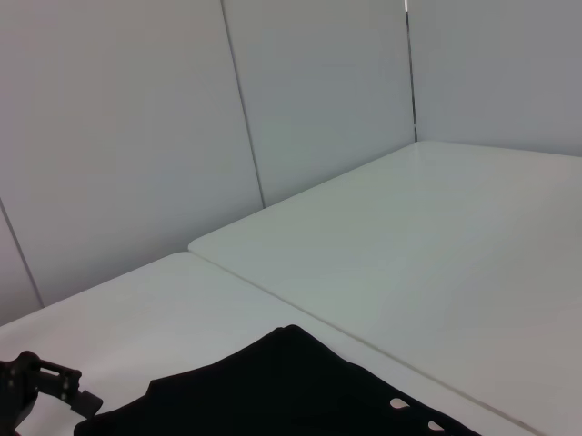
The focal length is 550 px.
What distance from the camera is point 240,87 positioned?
92.4 cm

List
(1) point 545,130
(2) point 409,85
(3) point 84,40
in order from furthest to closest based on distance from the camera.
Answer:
(2) point 409,85 > (1) point 545,130 > (3) point 84,40

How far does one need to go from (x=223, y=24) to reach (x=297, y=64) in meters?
0.154

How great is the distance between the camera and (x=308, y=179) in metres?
1.056

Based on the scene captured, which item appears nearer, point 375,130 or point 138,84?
point 138,84

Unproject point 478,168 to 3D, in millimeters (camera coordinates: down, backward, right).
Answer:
(-91, -983, 324)

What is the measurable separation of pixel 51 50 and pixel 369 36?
0.560m

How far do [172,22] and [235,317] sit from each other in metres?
0.464

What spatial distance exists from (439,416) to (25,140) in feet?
2.133

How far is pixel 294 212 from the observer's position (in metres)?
0.949

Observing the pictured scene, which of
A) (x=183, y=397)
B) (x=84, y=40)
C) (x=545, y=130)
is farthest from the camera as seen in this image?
(x=545, y=130)

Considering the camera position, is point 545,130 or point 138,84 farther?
point 545,130

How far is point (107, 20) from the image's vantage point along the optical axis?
787 mm

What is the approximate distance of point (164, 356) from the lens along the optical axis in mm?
611

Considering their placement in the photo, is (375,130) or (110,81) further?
(375,130)

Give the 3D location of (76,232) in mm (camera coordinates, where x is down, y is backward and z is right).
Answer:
(19, -848, -335)

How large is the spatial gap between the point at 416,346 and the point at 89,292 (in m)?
0.489

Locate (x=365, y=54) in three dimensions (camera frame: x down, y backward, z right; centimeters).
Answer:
(-31.4, -104.5, 13.0)

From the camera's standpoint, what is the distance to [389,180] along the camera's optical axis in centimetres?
100.9

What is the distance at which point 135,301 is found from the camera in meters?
0.747

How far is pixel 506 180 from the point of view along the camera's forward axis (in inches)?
35.90

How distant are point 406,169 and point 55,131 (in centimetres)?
61.1

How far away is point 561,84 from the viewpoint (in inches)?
36.20
